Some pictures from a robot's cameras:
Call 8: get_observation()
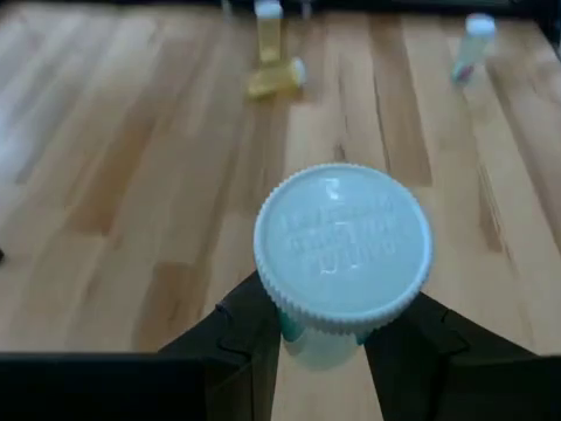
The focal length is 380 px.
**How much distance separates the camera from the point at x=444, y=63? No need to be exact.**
Estimated at 0.43 m.

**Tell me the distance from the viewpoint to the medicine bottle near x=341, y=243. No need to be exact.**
Maybe 0.06 m.

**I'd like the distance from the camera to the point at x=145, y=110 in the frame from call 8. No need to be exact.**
Depth: 0.38 m.

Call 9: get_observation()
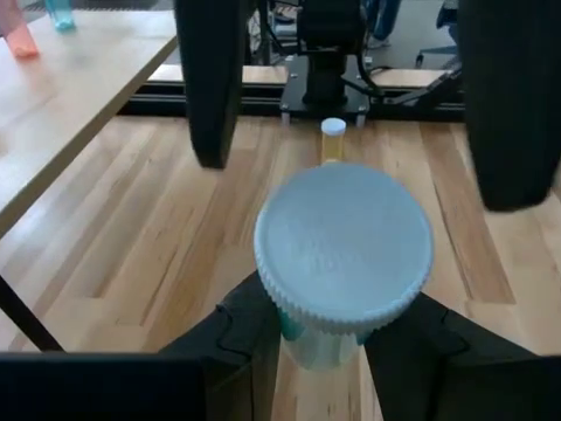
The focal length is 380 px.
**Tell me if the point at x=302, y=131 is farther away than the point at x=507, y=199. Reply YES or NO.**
YES

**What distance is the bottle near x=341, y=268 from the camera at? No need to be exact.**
Somewhere near 0.06 m.

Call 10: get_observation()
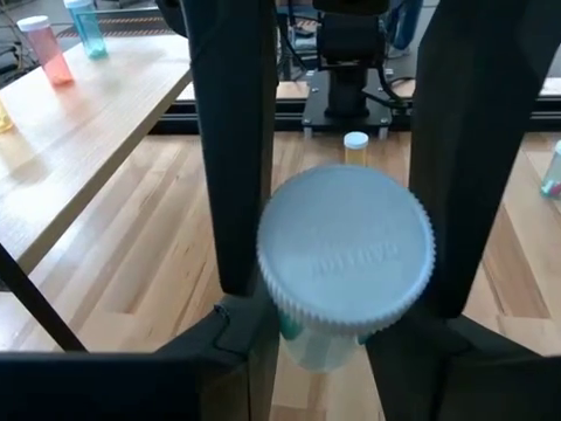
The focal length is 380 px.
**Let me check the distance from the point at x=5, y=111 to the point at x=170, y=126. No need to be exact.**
roughly 0.28 m

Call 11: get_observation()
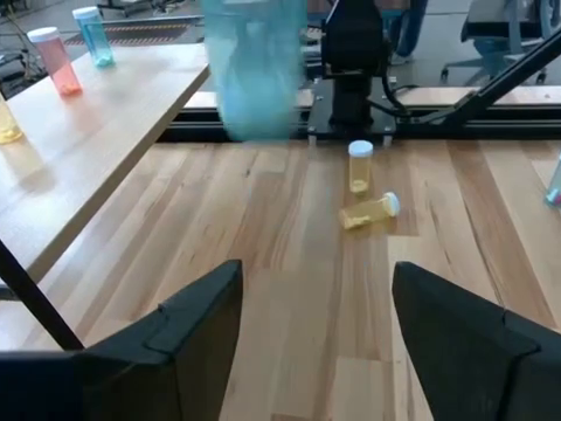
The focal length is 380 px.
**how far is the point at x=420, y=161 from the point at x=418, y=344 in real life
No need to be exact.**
Estimated: 0.43 m.

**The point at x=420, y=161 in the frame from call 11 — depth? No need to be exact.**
Approximately 0.49 m.

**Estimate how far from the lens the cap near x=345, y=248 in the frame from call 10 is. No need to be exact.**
0.06 m or so.

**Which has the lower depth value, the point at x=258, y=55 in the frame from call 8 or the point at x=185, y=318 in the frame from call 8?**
The point at x=185, y=318 in the frame from call 8 is nearer.

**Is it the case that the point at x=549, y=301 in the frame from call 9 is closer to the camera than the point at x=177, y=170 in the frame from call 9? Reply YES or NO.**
YES

